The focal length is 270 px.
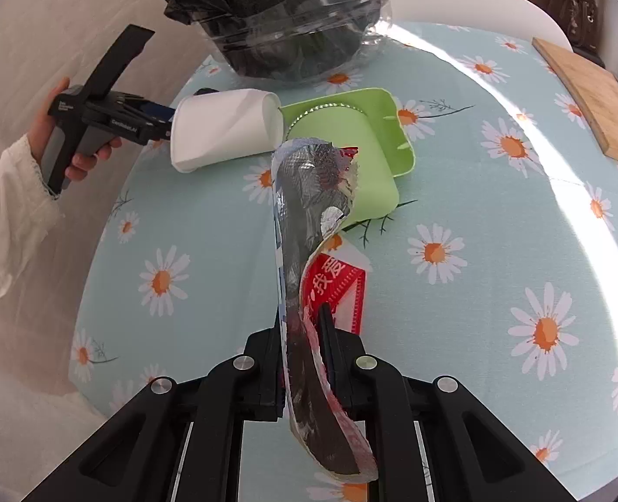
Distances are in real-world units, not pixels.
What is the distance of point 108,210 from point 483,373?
639mm

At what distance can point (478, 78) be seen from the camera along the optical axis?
20.8 centimetres

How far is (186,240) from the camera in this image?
0.721 feet

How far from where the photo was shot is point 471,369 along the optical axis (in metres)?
0.130

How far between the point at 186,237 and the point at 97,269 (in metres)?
0.149

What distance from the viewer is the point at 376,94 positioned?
0.168m

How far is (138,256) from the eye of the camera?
23.1cm

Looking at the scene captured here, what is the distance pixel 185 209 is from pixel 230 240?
0.070m

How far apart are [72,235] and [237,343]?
1.498ft

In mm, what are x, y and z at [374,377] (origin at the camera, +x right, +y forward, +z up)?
(19, 69, -36)

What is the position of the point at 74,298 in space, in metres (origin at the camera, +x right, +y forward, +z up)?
(-0.459, 0.373, -0.097)

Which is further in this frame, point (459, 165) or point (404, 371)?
point (459, 165)

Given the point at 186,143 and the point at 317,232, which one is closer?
the point at 317,232

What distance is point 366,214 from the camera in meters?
0.164

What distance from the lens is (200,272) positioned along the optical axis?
20.3 cm

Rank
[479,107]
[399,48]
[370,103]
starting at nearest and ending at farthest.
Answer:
[370,103] < [479,107] < [399,48]

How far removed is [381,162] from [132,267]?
9.65 inches

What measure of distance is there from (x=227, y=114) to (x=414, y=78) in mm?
197

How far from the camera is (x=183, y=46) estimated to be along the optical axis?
1.758ft

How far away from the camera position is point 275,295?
18.0 cm

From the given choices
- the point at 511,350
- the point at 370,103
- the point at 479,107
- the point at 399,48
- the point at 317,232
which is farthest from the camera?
the point at 399,48

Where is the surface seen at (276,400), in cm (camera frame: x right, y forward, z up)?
(-0.9, 6.6, -4.1)

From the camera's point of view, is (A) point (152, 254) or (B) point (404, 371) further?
(A) point (152, 254)
